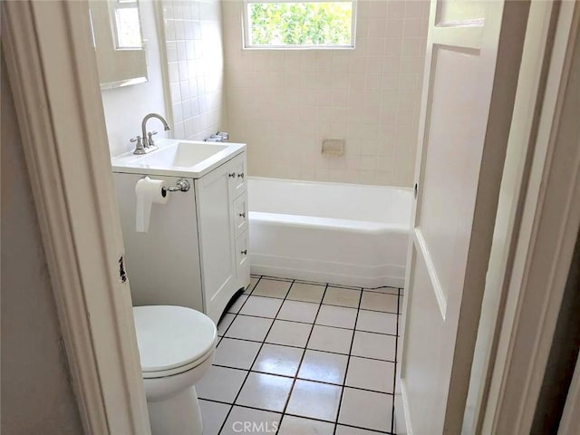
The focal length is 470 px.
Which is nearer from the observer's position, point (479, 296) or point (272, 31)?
point (479, 296)

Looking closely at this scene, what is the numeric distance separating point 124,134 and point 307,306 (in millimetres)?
1360

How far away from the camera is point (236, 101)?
3.61 m

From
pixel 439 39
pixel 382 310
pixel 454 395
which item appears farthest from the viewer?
pixel 382 310

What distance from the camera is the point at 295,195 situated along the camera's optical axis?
370 centimetres

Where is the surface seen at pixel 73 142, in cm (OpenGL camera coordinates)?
(-34, 12, -74)

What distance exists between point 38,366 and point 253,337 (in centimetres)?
165

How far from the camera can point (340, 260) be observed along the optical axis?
9.48 ft

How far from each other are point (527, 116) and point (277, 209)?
3.05 metres

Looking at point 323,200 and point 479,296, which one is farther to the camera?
point 323,200

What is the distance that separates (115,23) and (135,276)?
4.00 ft

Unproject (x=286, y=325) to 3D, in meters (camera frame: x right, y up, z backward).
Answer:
(-0.02, -0.58, -2.50)

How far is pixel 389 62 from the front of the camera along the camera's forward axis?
3225 mm

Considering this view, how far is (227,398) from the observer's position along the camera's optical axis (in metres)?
1.99

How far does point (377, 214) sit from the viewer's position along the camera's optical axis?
3557 millimetres

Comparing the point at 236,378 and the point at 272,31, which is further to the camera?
the point at 272,31

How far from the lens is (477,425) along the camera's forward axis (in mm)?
928

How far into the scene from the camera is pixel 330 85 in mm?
3379

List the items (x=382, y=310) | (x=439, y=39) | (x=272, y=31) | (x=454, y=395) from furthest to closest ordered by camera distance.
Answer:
(x=272, y=31), (x=382, y=310), (x=439, y=39), (x=454, y=395)

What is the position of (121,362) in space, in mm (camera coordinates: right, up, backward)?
(-330, -284, -921)

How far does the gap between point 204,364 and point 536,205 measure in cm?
129

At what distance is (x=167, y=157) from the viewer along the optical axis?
8.22ft

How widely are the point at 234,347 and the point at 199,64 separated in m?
1.88
